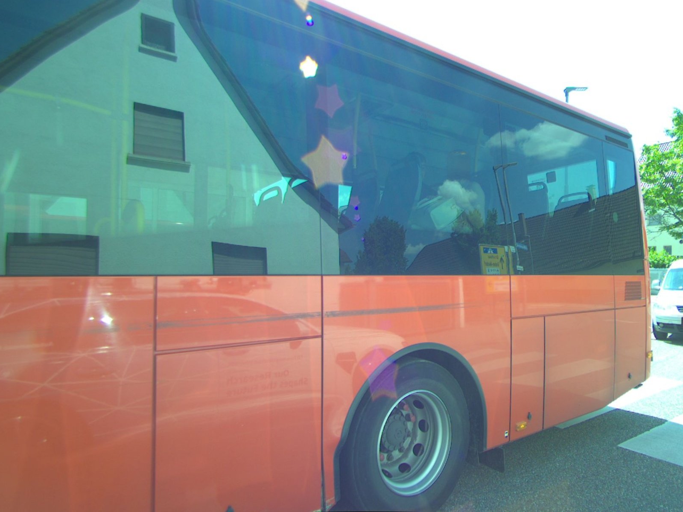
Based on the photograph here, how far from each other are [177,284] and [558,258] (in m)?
2.84

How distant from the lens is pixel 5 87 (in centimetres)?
218

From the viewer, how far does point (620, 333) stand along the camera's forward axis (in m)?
3.79

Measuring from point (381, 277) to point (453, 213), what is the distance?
0.86 metres

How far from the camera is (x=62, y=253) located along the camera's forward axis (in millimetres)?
1615

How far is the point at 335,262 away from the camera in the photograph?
2.13 meters

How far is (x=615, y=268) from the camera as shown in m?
3.82

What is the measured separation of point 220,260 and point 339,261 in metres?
0.58

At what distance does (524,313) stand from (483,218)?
2.45 ft

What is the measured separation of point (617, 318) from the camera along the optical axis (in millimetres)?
3781

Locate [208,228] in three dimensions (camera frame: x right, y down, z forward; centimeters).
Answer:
(-57, -11, 185)

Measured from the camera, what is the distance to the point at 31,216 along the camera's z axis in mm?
1553

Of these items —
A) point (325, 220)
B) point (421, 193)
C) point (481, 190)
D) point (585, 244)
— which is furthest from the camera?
point (585, 244)

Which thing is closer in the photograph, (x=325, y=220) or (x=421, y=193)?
(x=325, y=220)

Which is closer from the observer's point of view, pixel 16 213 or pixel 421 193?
pixel 16 213

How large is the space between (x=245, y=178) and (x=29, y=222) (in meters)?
0.81

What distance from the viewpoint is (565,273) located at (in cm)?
333

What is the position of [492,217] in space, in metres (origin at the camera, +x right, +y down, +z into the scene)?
(1.06, -0.26, 2.88)

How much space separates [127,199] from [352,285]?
3.61 ft

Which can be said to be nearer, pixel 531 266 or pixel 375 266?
pixel 375 266

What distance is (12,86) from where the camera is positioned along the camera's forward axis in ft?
6.94

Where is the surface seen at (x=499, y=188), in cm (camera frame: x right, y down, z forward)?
(115, -47, 300)

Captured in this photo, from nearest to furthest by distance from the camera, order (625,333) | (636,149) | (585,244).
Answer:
(585,244)
(625,333)
(636,149)
